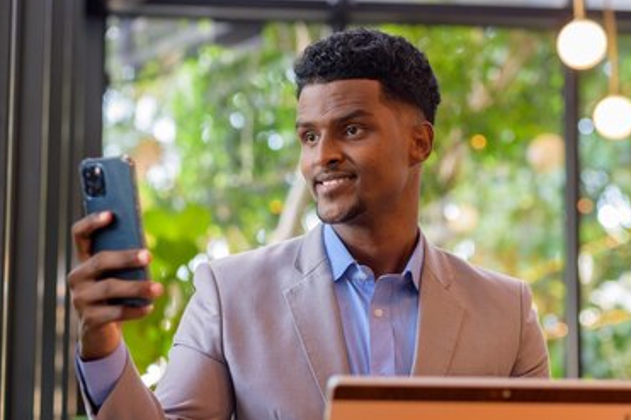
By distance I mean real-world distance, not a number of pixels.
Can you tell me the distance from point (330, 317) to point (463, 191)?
5.03 m

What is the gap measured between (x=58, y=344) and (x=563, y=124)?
9.91 feet

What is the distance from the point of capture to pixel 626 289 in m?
8.26

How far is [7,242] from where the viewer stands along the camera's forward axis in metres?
3.32

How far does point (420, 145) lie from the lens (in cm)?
269

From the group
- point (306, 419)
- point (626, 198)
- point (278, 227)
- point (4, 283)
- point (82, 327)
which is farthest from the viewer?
point (626, 198)

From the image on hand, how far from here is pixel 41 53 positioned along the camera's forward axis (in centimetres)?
381

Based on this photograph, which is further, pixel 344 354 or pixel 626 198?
pixel 626 198

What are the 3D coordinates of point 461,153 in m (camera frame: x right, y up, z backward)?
(0.71, 0.27, -7.54)

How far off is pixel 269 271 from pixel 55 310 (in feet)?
6.65

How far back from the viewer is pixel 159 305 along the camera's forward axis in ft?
15.2

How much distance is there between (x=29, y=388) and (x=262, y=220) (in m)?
3.36

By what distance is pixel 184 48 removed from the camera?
6.85 m

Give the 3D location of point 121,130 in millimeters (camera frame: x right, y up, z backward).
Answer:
(-856, 353, -6793)

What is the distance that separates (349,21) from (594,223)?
6.52ft

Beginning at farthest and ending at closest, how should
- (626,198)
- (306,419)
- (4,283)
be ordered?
1. (626,198)
2. (4,283)
3. (306,419)

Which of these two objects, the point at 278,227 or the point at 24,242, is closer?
the point at 24,242

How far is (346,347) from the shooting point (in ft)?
8.35

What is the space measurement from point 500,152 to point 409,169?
501cm

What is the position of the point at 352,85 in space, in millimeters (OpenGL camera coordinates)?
(61, 203, -2527)

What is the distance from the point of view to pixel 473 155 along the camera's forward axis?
24.8 ft

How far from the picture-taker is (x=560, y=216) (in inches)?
307

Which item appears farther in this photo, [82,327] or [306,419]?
[306,419]
